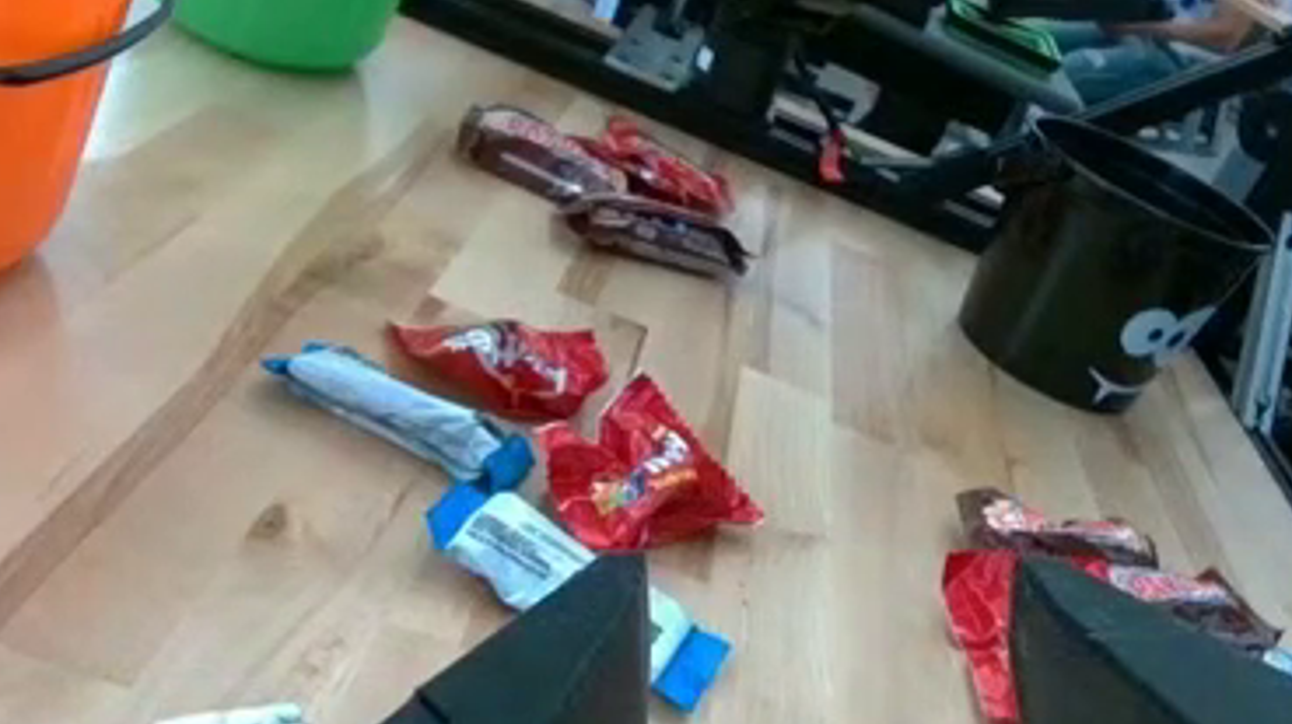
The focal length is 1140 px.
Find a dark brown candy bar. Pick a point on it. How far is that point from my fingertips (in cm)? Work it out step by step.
Where the fingertips would meet: pixel (836, 605), depth ≈ 11.0 cm
Dark brown candy bar: pixel (656, 232), depth ≈ 54.5 cm
Forward = object depth − fingertip depth = 54.5 − 11.0 = 43.5 cm
Right of the fingertips ≈ -4.6 cm
Down from the fingertips ≈ -10.3 cm
Straight-line distance = √(forward² + right² + down²) = √(43.5² + (-4.6)² + (-10.3)²) = 44.9 cm
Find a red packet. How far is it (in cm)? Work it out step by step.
Position in the image: (530, 372)
Edges: (407, 351), (604, 383)
Size in pixels = √((604 − 407)² + (383 − 351)²) = 200 px
Actual size ≈ 7.1 cm
Distance from the camera = focal length × actual size / size in pixels = 1140 × 7.1 / 200 = 40.5 cm
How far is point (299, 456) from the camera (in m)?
0.342
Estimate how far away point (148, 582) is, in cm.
28.3
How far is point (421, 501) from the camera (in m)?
0.346
